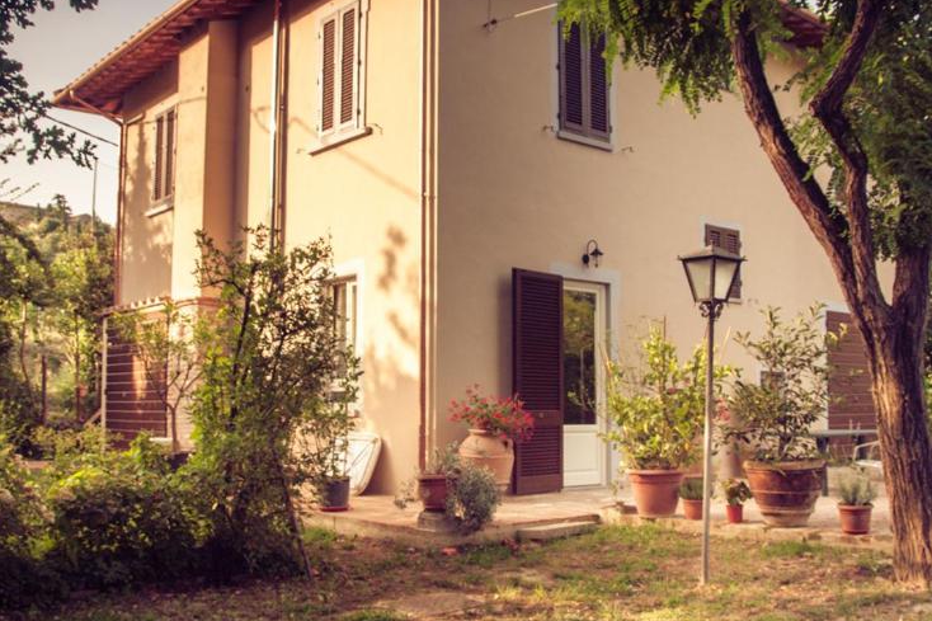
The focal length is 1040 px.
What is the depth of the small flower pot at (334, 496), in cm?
856.2
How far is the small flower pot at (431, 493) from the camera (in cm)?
779.7
